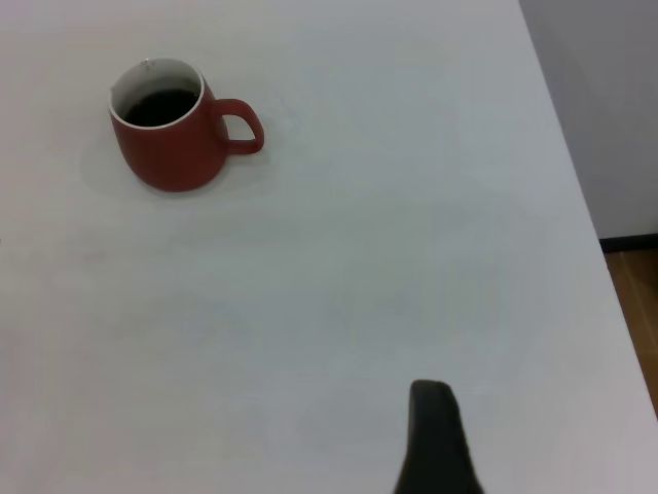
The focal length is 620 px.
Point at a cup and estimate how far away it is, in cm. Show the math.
Location: (170, 149)
Endpoints: (143, 61), (214, 176)
Size in the image = √((214 - 143)² + (176 - 61)²) = 135 px
Actual size ≈ 11.8 cm
Depth = focal length × actual size / size in the image = 620 × 11.8 / 135 = 54.2 cm
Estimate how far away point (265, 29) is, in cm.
67.5
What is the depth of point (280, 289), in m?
0.52
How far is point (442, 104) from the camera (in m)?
0.62
